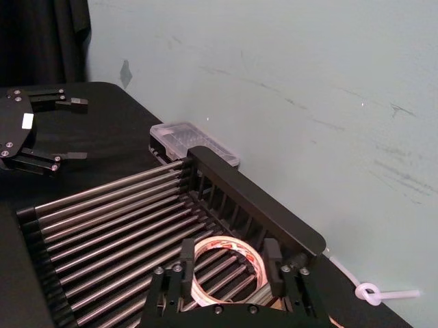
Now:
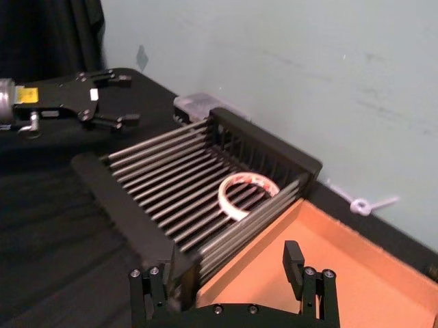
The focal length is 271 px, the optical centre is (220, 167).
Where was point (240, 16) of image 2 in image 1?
[236, 41]
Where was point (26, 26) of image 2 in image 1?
[0, 25]
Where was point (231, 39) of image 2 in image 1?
[224, 66]
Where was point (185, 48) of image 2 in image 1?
[171, 70]
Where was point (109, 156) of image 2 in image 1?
[36, 208]
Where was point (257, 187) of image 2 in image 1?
[238, 256]
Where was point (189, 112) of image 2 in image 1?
[166, 145]
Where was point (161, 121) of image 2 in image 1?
[133, 152]
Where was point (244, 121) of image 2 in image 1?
[229, 169]
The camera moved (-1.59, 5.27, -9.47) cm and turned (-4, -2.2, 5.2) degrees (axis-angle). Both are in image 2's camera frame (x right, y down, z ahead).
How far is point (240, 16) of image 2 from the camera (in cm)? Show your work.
In image 1: (236, 41)
Lens distortion: small
Corrected for the turn = (236, 41) rotated by (4, 2.2, -5.2) degrees = (234, 15)
Disparity in x = 234 − 240 = -6 px, too small to triangulate
Estimated depth ≈ 48.3 cm
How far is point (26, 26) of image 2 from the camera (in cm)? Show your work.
In image 1: (0, 25)
Lens distortion: small
Corrected for the turn = (0, 25) rotated by (4, 2.2, -5.2) degrees = (-4, 25)
Disparity in x = -4 − 26 = -30 px
Pixels from centre = -4 − 220 = -224 px
Depth = (focal length × move right − pixels from centre × move ahead) / disparity = (271 × (-1.59) − (-224) × (-9.47)) / (-30) = (-430.89 − 2121.28) / (-30) = -2552.17 / (-30) = 85.1 cm
